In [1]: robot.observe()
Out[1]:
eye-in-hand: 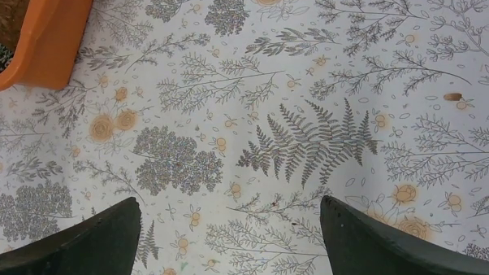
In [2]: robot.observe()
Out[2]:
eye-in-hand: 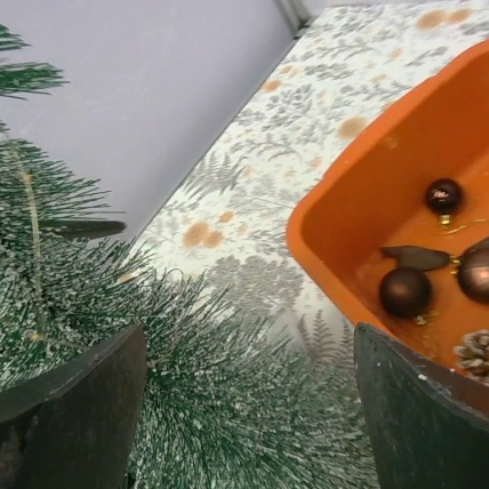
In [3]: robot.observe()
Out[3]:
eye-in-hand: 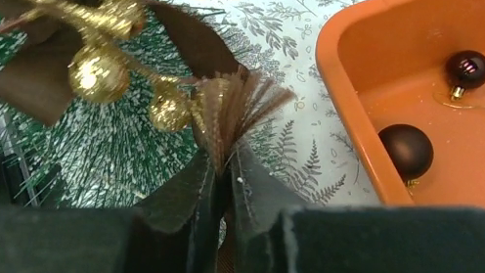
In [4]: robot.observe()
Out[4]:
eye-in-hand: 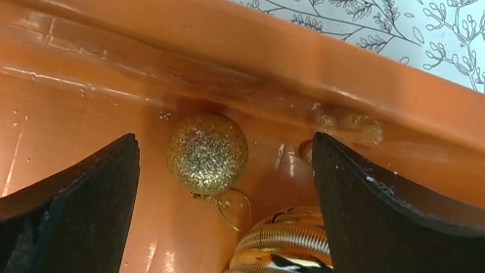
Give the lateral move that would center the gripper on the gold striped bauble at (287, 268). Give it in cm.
right 2.6 centimeters

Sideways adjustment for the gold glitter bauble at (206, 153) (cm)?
left 0.7 centimeters

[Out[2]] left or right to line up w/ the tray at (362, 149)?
right

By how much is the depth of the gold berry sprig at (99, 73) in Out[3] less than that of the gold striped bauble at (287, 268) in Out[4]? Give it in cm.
3.4 centimeters

